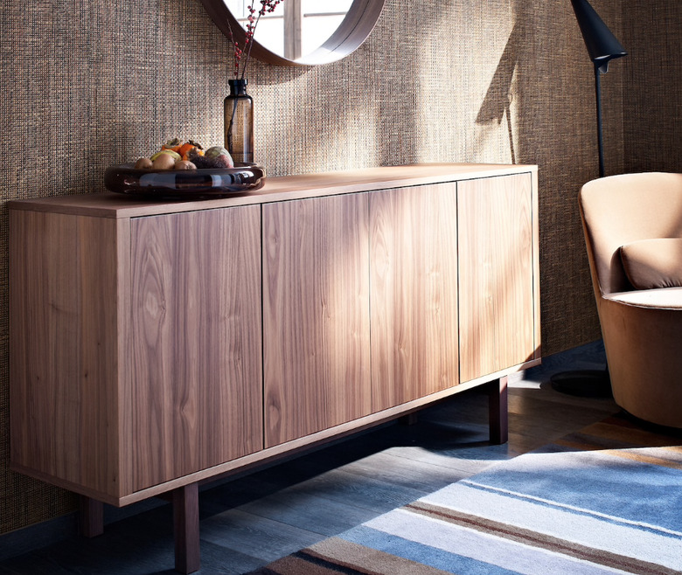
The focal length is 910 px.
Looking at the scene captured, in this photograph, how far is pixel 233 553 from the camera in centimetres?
212

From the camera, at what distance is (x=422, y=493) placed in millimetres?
2480

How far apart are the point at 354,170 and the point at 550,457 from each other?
1045 millimetres

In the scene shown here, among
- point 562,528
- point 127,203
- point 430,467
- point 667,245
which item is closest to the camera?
point 127,203

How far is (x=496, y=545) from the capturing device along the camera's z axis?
2133 millimetres

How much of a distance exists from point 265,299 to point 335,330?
25 cm

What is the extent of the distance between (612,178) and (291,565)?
1.94m

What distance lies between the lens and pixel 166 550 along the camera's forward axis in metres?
2.15

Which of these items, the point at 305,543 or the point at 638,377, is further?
the point at 638,377

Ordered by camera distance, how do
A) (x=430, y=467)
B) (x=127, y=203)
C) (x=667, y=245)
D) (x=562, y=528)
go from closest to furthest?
(x=127, y=203), (x=562, y=528), (x=430, y=467), (x=667, y=245)

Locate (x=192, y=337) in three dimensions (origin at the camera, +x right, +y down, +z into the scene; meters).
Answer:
(-0.31, 0.10, 1.90)

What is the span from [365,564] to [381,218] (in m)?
0.85

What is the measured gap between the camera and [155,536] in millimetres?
2223

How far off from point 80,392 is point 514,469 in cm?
132

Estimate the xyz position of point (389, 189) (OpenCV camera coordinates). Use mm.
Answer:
(124, -252, 2344)

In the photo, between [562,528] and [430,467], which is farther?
[430,467]

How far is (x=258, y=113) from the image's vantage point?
8.36 feet

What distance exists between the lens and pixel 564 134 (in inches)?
149

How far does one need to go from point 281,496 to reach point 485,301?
0.82 m

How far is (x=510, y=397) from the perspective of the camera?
343cm

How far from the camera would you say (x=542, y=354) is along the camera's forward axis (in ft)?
12.2

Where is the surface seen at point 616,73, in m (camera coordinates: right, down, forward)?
(1.26, -0.98, 4.18)

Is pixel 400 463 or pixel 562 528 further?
pixel 400 463
